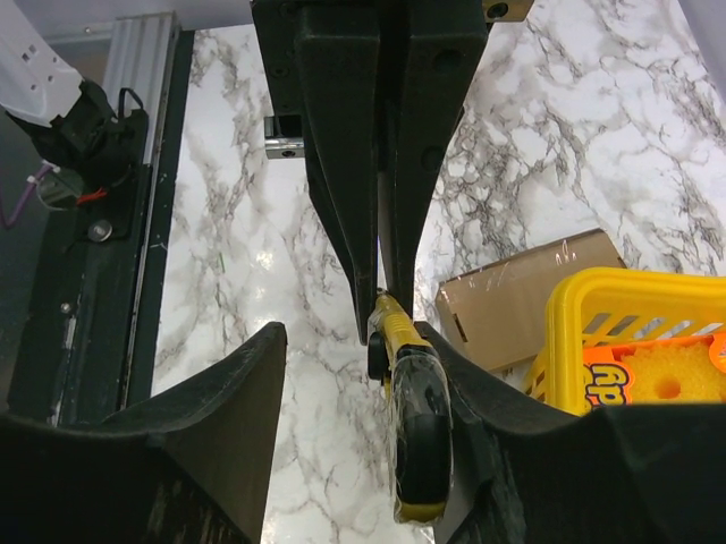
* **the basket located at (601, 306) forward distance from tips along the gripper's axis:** 0.067 m
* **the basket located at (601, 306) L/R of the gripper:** Right
